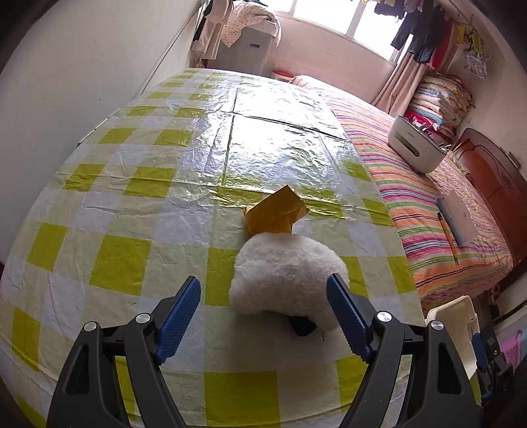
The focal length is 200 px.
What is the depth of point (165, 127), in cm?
29.4
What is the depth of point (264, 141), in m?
0.328
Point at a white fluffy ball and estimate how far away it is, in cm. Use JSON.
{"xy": [287, 277], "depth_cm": 13.3}
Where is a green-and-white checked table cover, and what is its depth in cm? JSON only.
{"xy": [132, 184], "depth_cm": 20.4}
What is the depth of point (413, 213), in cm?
32.6
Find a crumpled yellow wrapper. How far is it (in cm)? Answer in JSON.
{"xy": [277, 214], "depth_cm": 16.7}
